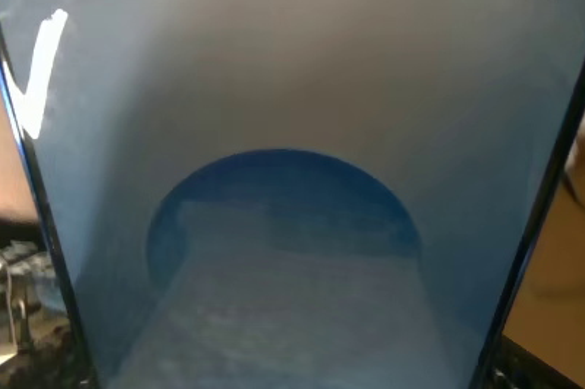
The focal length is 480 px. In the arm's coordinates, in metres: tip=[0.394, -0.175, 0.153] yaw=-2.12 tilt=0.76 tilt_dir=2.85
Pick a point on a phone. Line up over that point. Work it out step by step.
Phone: at (296, 88)
Going straight down, the gripper lands at: (287, 354)
Gap right in the picture: about 0.008 m
Gap up in the picture: about 0.050 m
Picture right, in the arm's axes = (cos(yaw), sin(yaw)) = (cos(-2.12), sin(-2.12)) = (-0.522, -0.853)
Picture up, in the arm's axes = (-sin(yaw), cos(yaw)) = (0.853, -0.522)
Move = gap right * picture right + gap up * picture up = 0.008 * (-0.522, -0.853) + 0.050 * (0.853, -0.522) = (0.038, -0.033) m
Target = tip + move = (0.394, -0.175) + (0.038, -0.033) = (0.432, -0.208) m
Length of the move = sqrt(0.038^2 + (-0.033)^2) = 0.050 m
Lined up before the move (within 0.02 m)? 0.050 >= 0.02, so no
